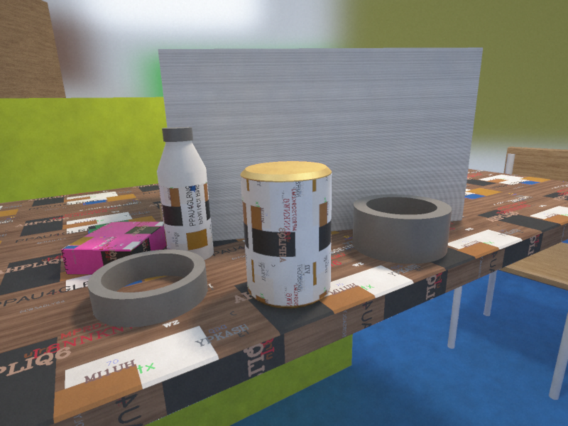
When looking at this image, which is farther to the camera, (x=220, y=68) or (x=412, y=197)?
(x=412, y=197)

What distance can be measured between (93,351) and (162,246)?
18.3 cm

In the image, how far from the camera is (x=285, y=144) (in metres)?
0.419

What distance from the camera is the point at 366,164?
442 millimetres

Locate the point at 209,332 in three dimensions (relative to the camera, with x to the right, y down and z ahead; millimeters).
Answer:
(-55, 88, 256)

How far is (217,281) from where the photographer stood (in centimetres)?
33.3

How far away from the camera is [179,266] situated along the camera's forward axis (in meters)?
0.341

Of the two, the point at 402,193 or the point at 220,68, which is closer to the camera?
the point at 220,68

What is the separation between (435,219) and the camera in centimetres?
34.8

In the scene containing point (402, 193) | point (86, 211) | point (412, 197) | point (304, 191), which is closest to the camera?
point (304, 191)

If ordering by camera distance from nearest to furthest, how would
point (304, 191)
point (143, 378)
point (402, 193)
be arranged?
point (143, 378)
point (304, 191)
point (402, 193)

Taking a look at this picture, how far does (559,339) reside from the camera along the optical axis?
5.235 ft

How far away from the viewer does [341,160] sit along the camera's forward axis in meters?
0.435

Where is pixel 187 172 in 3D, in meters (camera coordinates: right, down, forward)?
(-0.097, -0.041, 0.349)

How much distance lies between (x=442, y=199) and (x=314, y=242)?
28.2 cm

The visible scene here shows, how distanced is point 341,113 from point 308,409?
1181mm

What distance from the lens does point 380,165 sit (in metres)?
0.446

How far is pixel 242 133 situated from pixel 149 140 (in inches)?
21.46

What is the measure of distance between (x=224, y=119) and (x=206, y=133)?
0.083 ft

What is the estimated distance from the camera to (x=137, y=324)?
265 mm

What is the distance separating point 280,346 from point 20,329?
0.653 ft

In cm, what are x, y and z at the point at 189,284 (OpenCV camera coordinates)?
(-7.6, 5.7, 28.1)
